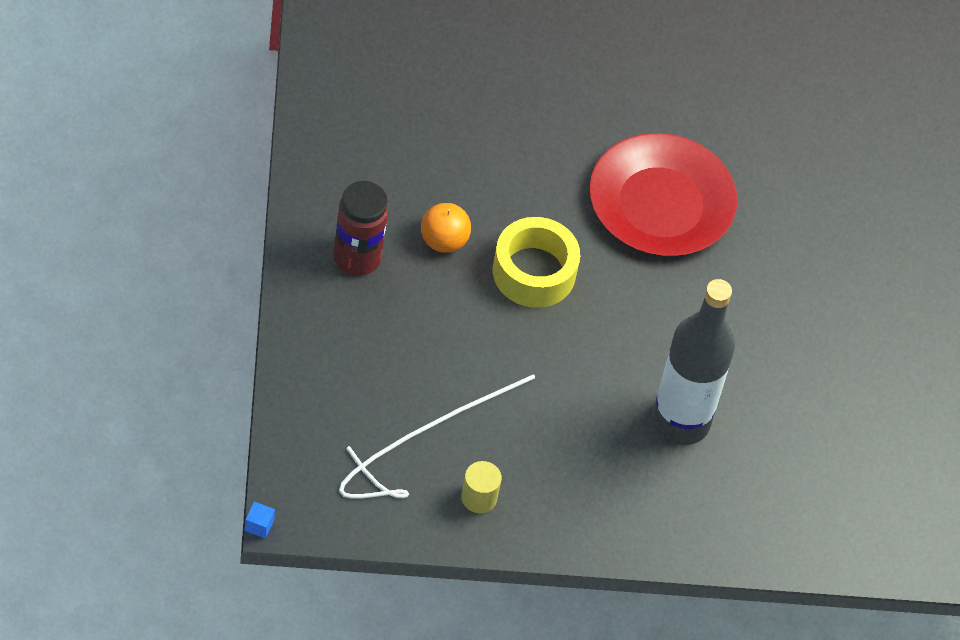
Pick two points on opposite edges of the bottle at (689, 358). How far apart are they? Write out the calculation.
Physical span ≈ 7.4 cm
Endpoints: (669, 353), (727, 370)
Span in pixels = √((727 − 669)² + (370 − 353)²) = 60 px
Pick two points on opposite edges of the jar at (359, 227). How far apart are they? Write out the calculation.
Physical span ≈ 6.0 cm
Endpoints: (337, 224), (384, 231)
Span in pixels = √((384 − 337)² + (231 − 224)²) = 48 px
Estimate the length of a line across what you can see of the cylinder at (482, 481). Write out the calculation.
Physical span ≈ 6.4 cm
Endpoints: (476, 512), (486, 462)
Span in pixels = √((486 − 476)² + (512 − 462)²) = 51 px
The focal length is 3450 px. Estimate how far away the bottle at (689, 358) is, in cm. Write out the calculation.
Distance from the camera = focal length × physical span / span in pixels = 3450 × 7.4 / 60 = 425.5 cm
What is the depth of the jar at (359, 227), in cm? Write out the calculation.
Distance from the camera = focal length × physical span / span in pixels = 3450 × 6.0 / 48 = 431.2 cm
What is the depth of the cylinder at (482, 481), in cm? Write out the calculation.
Distance from the camera = focal length × physical span / span in pixels = 3450 × 6.4 / 51 = 432.9 cm
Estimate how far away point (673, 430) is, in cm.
431.1
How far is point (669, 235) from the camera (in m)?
4.501
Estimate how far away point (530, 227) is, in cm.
443.2
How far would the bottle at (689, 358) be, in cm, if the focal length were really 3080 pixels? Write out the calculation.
Distance from the camera = focal length × physical span / span in pixels = 3080 × 7.4 / 60 = 379.9 cm
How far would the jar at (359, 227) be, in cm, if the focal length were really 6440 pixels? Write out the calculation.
Distance from the camera = focal length × physical span / span in pixels = 6440 × 6.0 / 48 = 805.0 cm
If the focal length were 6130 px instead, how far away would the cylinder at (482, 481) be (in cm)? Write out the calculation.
Distance from the camera = focal length × physical span / span in pixels = 6130 × 6.4 / 51 = 769.3 cm
